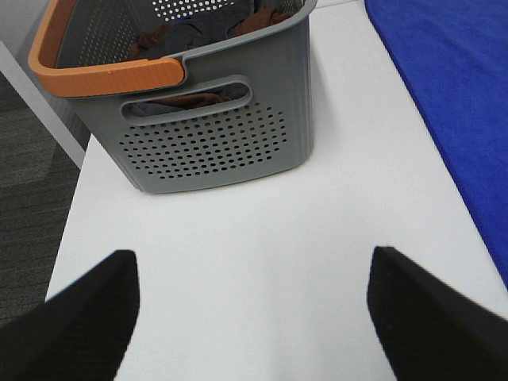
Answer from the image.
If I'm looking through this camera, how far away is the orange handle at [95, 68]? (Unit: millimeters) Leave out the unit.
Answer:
322
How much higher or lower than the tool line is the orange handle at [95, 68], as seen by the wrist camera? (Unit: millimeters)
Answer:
up by 38
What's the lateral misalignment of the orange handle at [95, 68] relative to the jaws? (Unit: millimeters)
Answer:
left by 125
